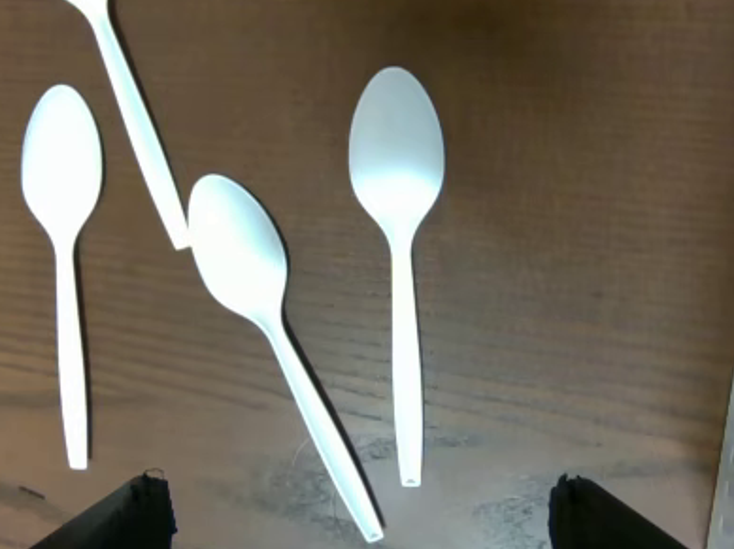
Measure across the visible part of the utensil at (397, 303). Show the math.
Real size ≈ 15.4 cm
Edges: (397, 68), (397, 448)
Size in the image = 448 - 68 = 380 px
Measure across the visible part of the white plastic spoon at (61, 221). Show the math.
Real size ≈ 14.1 cm
Edges: (61, 85), (61, 406)
Size in the image = 406 - 85 = 321 px
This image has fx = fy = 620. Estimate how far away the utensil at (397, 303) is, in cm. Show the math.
Distance = focal length × real size / size in the image = 620 × 15.4 / 380 = 25.1 cm
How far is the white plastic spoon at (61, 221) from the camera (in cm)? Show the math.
Distance = focal length × real size / size in the image = 620 × 14.1 / 321 = 27.2 cm
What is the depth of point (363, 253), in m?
0.25
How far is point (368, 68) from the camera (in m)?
0.24
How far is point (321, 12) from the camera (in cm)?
24.1
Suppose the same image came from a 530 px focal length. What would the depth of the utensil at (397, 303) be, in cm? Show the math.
Distance = focal length × real size / size in the image = 530 × 15.4 / 380 = 21.5 cm
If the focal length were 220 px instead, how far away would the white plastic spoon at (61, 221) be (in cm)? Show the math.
Distance = focal length × real size / size in the image = 220 × 14.1 / 321 = 9.7 cm
